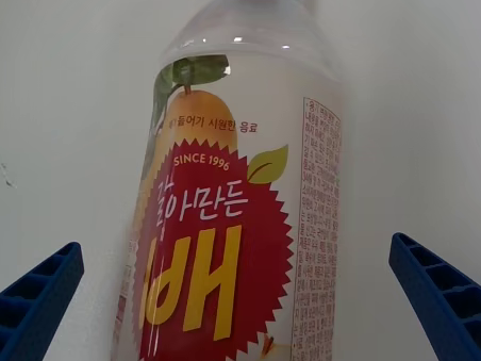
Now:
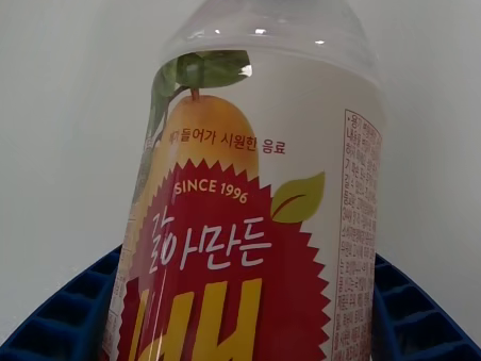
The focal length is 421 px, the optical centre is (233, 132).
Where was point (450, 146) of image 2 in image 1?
[424, 142]
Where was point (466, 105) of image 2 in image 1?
[439, 108]
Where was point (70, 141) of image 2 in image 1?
[102, 135]
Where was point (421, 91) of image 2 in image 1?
[401, 95]
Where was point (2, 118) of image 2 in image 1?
[45, 116]
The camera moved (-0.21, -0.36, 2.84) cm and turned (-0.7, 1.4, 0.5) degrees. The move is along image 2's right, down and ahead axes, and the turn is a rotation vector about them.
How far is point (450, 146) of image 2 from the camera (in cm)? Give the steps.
In image 1: (424, 142)
Lens distortion: small
With the camera's turn undone = (424, 142) rotated by (0.7, -1.4, -0.5) degrees = (412, 135)
Disparity in x = 412 - 450 = -38 px
Pixels from centre = 412 - 233 = 179 px
Depth = (focal length · move right - pixels from centre · move ahead) / disparity = (421 · (-0.21) - 179 · 2.84) / (-38) = (-88.41 - 508.36) / (-38) = -596.77 / (-38) = 15.7 cm
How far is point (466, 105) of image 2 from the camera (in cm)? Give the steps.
In image 1: (439, 108)
Lens distortion: small
With the camera's turn undone = (439, 108) rotated by (0.7, -1.4, -0.5) degrees = (426, 101)
Disparity in x = 426 - 466 = -40 px
Pixels from centre = 426 - 233 = 193 px
Depth = (focal length · move right - pixels from centre · move ahead) / disparity = (421 · (-0.21) - 193 · 2.84) / (-40) = (-88.41 - 548.12) / (-40) = -636.53 / (-40) = 15.9 cm
